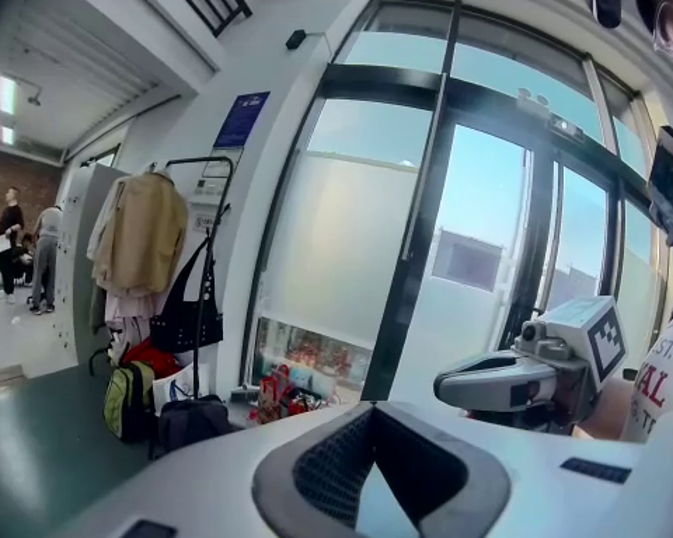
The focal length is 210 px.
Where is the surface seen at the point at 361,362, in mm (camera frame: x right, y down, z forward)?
(168, 685, 1450)

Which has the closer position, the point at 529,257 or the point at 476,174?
the point at 529,257

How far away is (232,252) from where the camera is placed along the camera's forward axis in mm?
1251

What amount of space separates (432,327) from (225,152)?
1818mm

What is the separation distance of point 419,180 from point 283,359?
171.0cm

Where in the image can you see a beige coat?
[139,234]

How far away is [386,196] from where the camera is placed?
4.656ft

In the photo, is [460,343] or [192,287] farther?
[192,287]

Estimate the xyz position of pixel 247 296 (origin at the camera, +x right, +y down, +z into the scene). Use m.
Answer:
(-0.630, 0.181, 1.464)

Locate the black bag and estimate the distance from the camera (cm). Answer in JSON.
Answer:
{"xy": [189, 317], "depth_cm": 99.8}

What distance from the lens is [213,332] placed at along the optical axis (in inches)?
44.83

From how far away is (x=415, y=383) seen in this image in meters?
1.219

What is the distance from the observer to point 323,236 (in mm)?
1499

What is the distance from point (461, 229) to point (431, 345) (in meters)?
0.801

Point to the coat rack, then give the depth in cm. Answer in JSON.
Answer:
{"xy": [202, 159], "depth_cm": 113.8}

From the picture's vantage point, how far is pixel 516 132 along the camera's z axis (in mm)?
1145

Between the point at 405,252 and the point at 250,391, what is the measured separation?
139.2 centimetres

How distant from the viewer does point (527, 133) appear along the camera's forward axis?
1.115m

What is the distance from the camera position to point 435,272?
1.254 metres
